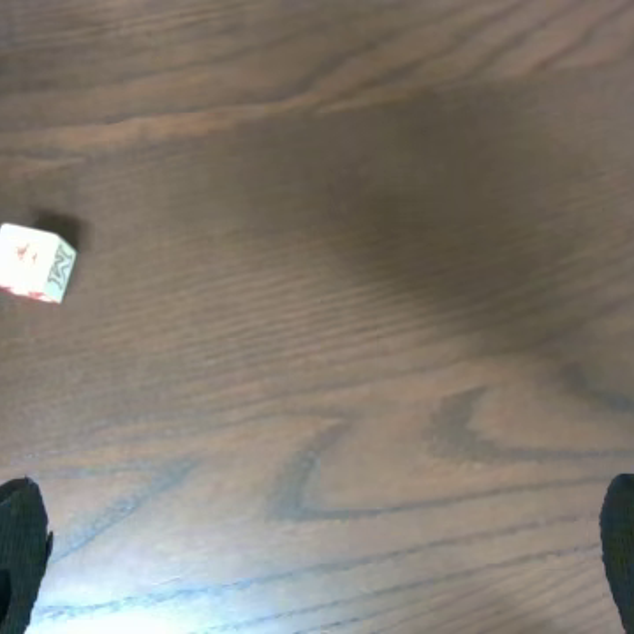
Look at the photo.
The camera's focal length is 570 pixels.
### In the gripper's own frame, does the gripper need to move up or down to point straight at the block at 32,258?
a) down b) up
a)

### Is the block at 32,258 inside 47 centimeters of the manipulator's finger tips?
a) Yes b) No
a)

